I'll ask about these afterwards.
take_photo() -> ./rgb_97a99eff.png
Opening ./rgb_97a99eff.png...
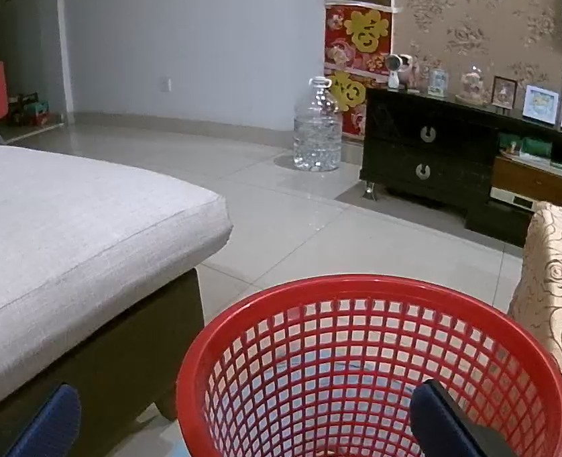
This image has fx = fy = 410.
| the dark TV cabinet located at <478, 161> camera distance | 4.4 ft |
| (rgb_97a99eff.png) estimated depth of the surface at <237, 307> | 0.8 ft |
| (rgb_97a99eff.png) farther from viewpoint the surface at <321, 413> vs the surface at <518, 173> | the surface at <518, 173> |
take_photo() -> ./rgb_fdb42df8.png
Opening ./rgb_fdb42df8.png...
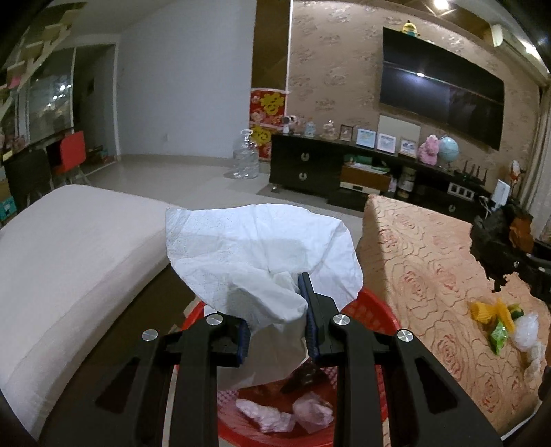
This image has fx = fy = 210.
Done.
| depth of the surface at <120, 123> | 7.5 ft |
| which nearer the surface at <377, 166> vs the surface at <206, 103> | the surface at <377, 166> |
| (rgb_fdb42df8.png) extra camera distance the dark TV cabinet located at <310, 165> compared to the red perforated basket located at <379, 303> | 3.9 ft |
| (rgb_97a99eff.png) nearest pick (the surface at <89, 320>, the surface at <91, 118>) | the surface at <89, 320> |
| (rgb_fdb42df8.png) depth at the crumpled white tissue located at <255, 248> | 0.4 ft |
